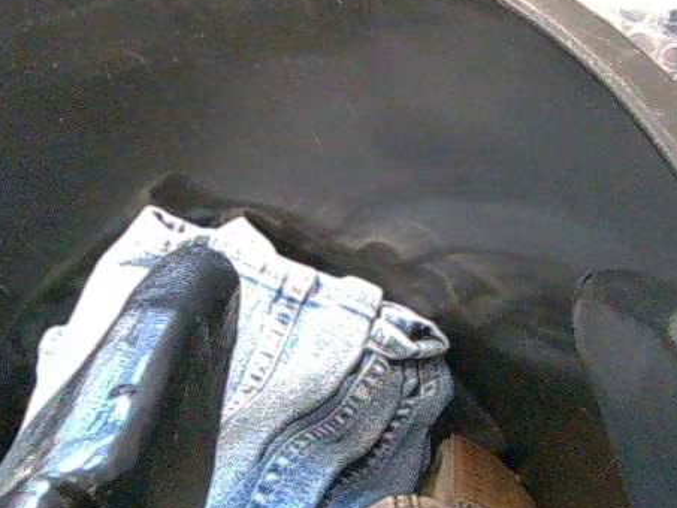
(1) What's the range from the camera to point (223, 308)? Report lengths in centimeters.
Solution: Around 8.7 cm.
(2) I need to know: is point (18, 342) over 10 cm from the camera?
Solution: Yep.
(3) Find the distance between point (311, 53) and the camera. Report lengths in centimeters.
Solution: I'd say 21.1 cm.
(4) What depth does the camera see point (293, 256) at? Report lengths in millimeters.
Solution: Point (293, 256) sits about 330 mm away.
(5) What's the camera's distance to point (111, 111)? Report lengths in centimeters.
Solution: 25.4 cm.
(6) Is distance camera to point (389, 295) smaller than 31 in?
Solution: Yep.
